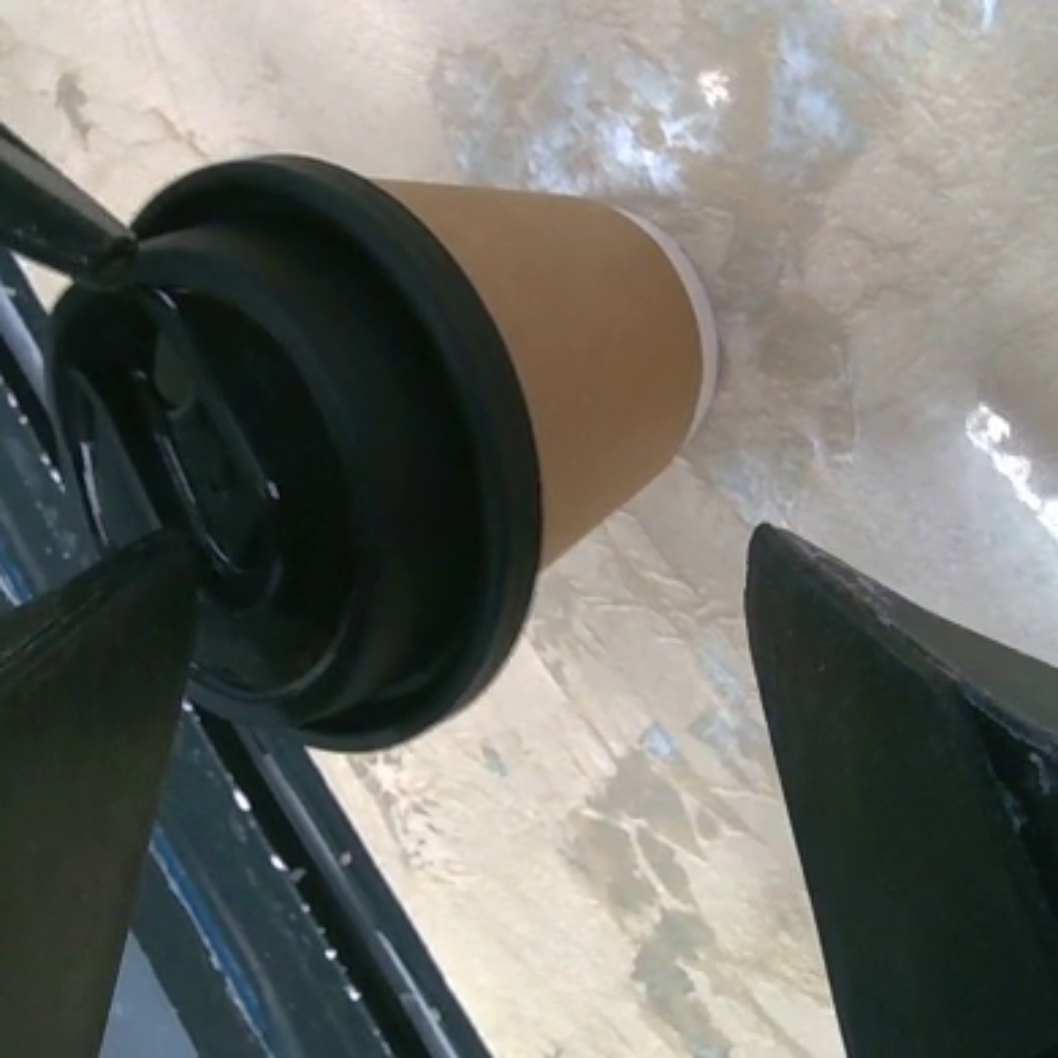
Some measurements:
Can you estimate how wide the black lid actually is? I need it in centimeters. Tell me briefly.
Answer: About 5.0 centimeters.
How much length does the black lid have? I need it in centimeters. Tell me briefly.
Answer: About 8.4 centimeters.
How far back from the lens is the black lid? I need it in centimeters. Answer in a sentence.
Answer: It's 13.0 centimeters away.
